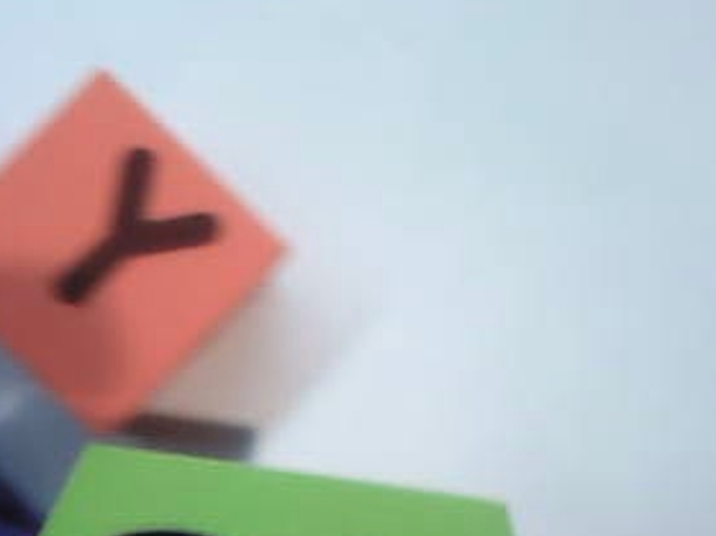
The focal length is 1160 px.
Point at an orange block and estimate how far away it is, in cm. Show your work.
Position in the image: (98, 255)
Endpoints: (9, 348), (193, 154)
Size in the image = sqrt((193 - 9)^2 + (348 - 154)^2) = 267 px
Real size: about 4.9 cm
Depth = focal length * real size / size in the image = 1160 * 4.9 / 267 = 21.3 cm
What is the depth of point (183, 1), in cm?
27.1
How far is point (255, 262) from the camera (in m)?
0.219
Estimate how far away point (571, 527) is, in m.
0.277
